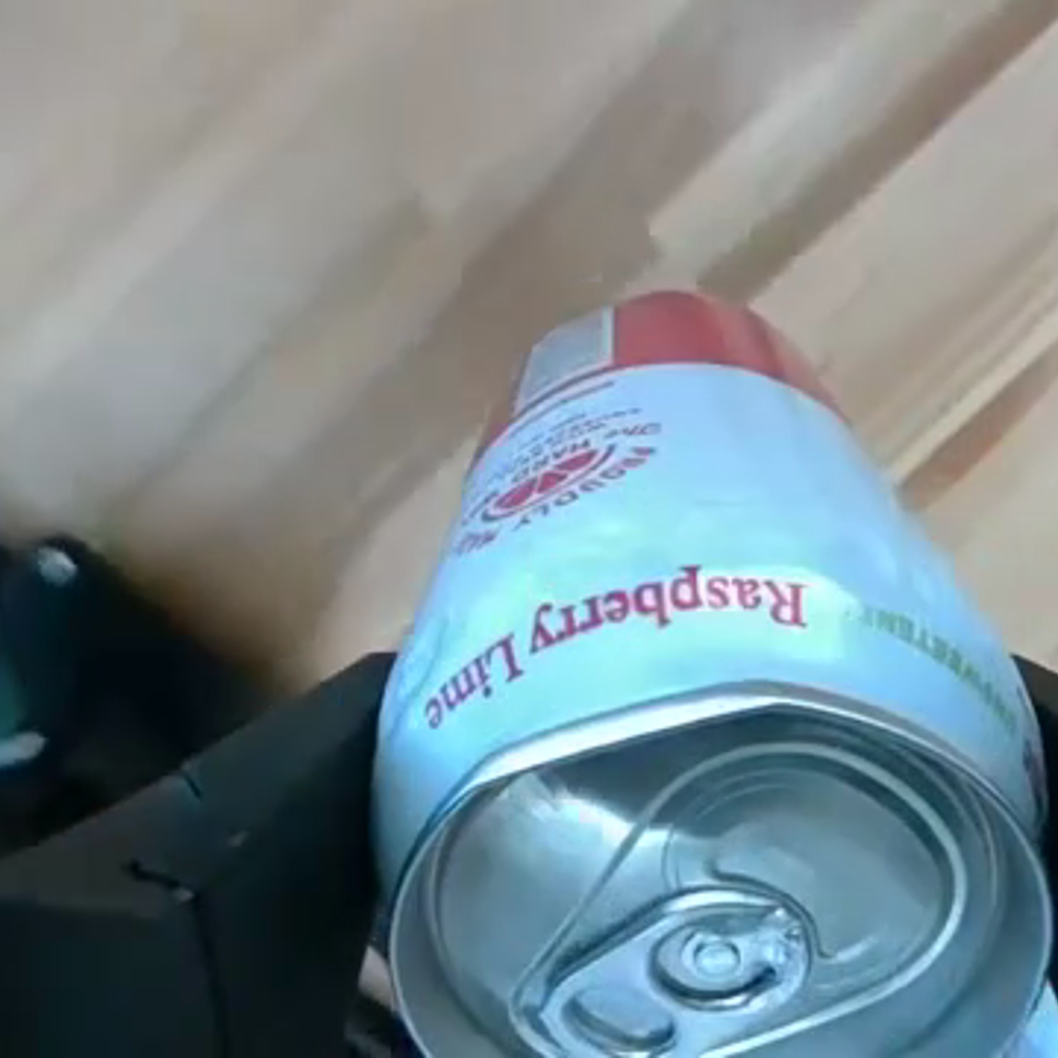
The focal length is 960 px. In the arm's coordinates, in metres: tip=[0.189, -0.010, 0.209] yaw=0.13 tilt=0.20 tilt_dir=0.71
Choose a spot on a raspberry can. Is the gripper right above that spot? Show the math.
Raspberry can: pixel (709, 789)
Spot straight below the gripper: (696, 703)
Gap right in the picture: about -0.007 m
Gap up in the picture: about 0.006 m, after correcting for the viewing angle (in raw pixels, the point is below the landing spot)
Picture right, in the arm's axes = (cos(yaw), sin(yaw)) = (cos(0.13), sin(0.13)) = (0.992, 0.130)
Picture up, in the arm's axes = (-sin(yaw), cos(yaw)) = (-0.130, 0.992)
Move = gap right * picture right + gap up * picture up = -0.007 * (0.992, 0.130) + 0.006 * (-0.130, 0.992) = (-0.008, 0.005) m
New position = tip + move = (0.189, -0.010) + (-0.008, 0.005) = (0.181, -0.005) m
Length of the move = sqrt((-0.008)^2 + 0.005^2) = 0.009 m
Lined up (within 0.02 m)? 0.009 < 0.02, so yes
